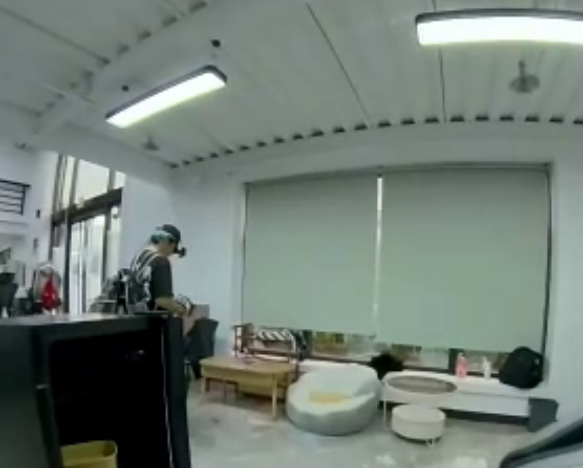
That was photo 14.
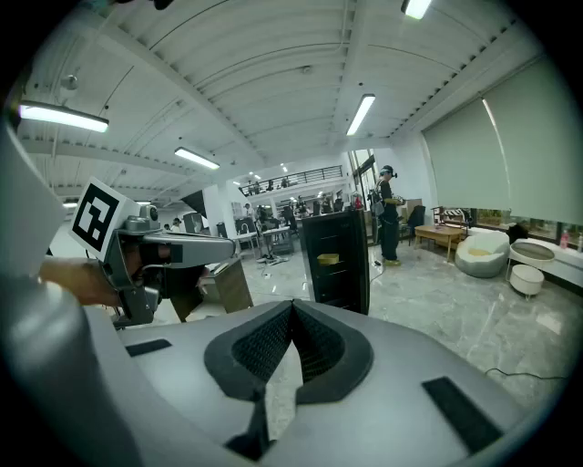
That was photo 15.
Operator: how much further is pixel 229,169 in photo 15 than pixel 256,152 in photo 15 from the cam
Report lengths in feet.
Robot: 3.0
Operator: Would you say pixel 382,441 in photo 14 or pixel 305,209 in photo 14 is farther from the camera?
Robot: pixel 305,209 in photo 14
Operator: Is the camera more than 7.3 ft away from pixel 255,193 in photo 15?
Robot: Yes
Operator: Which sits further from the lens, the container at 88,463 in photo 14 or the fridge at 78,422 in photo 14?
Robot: fridge
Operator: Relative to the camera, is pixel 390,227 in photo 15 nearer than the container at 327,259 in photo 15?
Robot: No
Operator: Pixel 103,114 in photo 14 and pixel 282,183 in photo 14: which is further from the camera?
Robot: pixel 282,183 in photo 14
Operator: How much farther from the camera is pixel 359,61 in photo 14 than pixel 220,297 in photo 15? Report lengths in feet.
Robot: 4.5
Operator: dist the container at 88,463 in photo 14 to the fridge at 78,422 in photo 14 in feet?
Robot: 0.5
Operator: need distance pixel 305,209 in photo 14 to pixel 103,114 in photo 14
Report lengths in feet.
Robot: 7.8
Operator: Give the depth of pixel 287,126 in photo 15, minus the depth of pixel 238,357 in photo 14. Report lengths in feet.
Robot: -2.7
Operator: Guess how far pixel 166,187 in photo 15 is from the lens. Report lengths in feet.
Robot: 11.3
